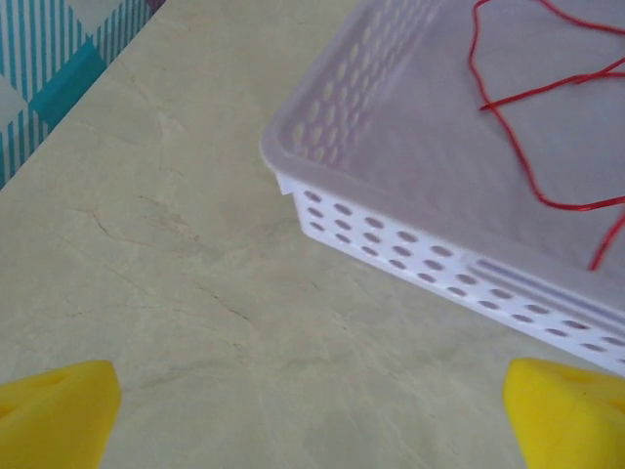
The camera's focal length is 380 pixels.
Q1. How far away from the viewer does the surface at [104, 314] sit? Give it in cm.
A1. About 20.9 cm.

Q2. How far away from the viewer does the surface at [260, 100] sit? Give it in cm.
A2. About 27.6 cm.

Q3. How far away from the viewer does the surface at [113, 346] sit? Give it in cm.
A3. About 20.0 cm.

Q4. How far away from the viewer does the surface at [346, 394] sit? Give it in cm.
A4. About 18.2 cm.

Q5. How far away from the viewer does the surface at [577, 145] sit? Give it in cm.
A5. About 23.6 cm.

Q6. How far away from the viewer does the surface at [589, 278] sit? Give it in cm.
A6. About 11.6 cm.

